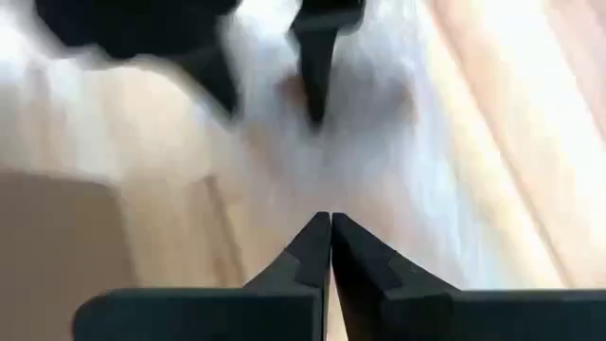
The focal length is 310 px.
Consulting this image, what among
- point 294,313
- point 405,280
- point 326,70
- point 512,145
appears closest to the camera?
point 294,313

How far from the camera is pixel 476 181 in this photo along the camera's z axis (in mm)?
217

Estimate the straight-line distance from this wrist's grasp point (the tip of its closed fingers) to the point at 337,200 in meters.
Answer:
0.12

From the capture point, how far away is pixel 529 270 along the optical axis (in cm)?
20.7

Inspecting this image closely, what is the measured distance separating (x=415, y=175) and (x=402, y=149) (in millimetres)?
21

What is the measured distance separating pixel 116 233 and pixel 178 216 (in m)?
0.05

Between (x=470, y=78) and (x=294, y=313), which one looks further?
(x=470, y=78)

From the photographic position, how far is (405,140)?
0.742 feet

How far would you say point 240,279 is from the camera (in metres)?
0.23

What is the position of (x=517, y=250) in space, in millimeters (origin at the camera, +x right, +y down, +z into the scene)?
(146, 53, 209)

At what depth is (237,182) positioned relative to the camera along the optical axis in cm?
24.0

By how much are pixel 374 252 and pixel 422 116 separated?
17.9 cm

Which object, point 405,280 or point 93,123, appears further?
point 93,123

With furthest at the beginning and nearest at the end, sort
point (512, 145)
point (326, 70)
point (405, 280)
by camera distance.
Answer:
point (512, 145), point (326, 70), point (405, 280)

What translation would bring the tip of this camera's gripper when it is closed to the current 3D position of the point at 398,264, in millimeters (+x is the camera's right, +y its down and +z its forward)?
(10, 1, -42)

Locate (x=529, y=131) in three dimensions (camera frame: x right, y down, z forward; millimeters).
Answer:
(159, -30, 215)

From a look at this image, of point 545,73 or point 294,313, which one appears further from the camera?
point 545,73

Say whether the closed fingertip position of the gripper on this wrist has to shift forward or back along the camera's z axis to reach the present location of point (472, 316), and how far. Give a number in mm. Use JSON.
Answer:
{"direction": "back", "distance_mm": 75}

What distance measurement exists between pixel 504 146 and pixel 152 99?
277mm

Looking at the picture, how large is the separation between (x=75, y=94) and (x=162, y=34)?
0.19 m

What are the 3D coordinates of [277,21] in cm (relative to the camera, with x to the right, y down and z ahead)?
(-2.3, -12.4, 24.8)

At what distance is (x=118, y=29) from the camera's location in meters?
0.14

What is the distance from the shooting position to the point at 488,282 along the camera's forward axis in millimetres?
210

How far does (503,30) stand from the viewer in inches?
8.83

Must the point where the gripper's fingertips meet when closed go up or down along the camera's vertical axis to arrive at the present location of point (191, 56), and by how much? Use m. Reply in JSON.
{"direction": "up", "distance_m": 0.078}

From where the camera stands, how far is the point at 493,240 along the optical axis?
21.2 cm

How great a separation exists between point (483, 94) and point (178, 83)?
0.24m
